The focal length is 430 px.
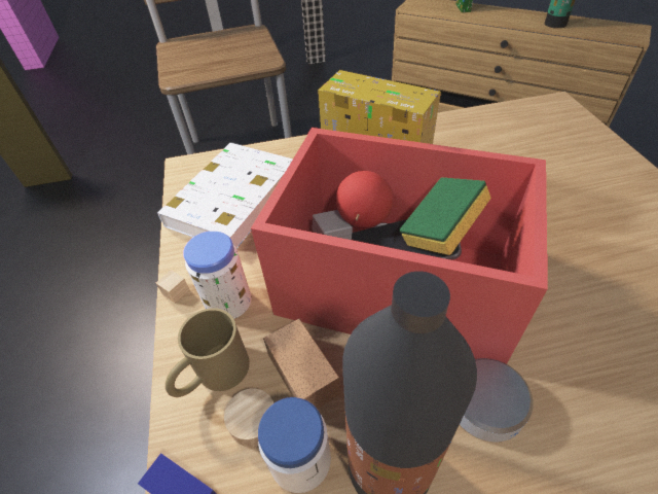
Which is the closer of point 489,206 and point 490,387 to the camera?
point 490,387

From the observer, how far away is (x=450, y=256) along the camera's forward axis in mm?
504

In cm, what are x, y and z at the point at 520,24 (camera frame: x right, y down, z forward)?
(69.8, -81.1, 157.4)

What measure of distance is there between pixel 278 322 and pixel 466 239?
0.982ft

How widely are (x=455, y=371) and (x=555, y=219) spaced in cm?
53.2

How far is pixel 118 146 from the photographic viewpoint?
2040 millimetres

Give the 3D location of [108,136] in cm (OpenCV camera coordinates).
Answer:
(-107.4, -53.8, 210.4)

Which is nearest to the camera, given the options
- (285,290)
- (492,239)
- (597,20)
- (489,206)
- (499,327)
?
(499,327)

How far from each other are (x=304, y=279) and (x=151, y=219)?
136.4 cm

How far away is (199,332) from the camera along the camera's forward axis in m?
0.53

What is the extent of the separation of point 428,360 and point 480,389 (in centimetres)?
27.4

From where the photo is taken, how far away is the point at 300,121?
6.898 feet

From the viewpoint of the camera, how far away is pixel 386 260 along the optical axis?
438 mm

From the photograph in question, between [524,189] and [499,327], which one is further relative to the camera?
[524,189]

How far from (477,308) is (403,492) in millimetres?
189

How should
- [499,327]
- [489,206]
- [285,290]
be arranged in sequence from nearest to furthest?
1. [499,327]
2. [285,290]
3. [489,206]

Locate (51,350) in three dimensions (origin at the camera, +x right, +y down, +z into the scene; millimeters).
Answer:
(-846, 316, 1320)

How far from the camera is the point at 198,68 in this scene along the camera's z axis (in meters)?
1.52

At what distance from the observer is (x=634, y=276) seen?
607mm

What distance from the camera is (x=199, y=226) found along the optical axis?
0.67m

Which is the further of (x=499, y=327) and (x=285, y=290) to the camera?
(x=285, y=290)

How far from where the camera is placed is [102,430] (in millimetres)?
1148

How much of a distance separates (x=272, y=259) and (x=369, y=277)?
115 mm
